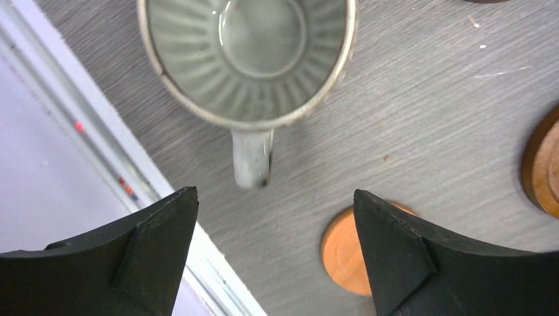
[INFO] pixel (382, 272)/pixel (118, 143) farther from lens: pixel (118, 143)
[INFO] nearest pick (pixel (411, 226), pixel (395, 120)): pixel (411, 226)
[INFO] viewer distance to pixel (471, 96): 198 mm
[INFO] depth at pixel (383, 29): 186 mm
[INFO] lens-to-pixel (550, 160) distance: 200 mm
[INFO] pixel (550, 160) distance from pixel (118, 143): 317 mm
